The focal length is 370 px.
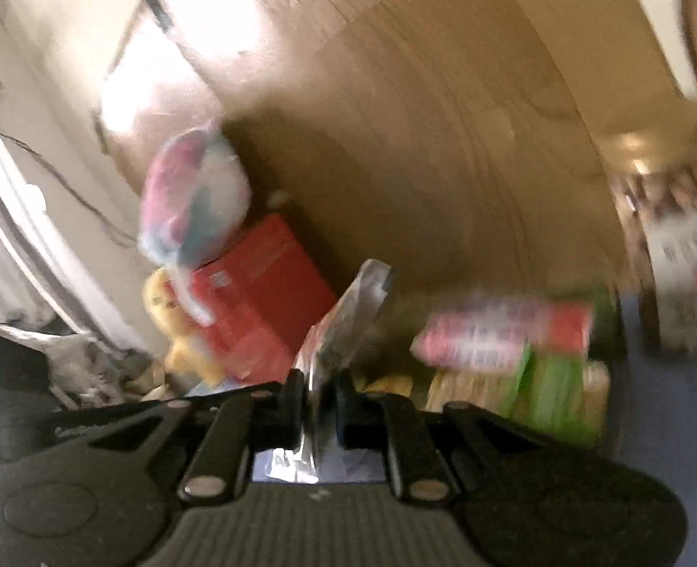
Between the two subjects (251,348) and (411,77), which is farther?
(251,348)

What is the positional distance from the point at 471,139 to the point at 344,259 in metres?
0.21

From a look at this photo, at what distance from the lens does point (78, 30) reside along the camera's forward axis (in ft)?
1.27

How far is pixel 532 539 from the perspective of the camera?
0.04 metres

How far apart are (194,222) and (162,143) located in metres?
0.22

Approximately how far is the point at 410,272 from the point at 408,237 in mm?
44

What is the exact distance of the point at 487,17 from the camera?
0.663 feet

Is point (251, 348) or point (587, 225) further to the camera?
point (251, 348)

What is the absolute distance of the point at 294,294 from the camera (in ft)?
1.34

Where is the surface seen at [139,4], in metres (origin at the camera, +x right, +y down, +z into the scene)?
(-0.247, -0.346, 0.314)

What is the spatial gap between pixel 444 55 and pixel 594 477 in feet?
0.91

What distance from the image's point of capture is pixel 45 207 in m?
0.58

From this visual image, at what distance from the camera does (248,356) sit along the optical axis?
0.45 metres

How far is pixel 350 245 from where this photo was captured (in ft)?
1.39

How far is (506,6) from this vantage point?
19.0 centimetres

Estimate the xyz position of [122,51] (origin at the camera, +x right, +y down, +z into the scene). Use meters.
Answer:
(-0.306, -0.326, 0.380)

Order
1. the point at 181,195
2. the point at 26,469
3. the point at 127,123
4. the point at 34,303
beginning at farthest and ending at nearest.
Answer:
the point at 34,303 → the point at 127,123 → the point at 181,195 → the point at 26,469

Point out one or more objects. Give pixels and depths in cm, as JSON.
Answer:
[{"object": "pink packet", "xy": [505, 338], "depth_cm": 22.4}]
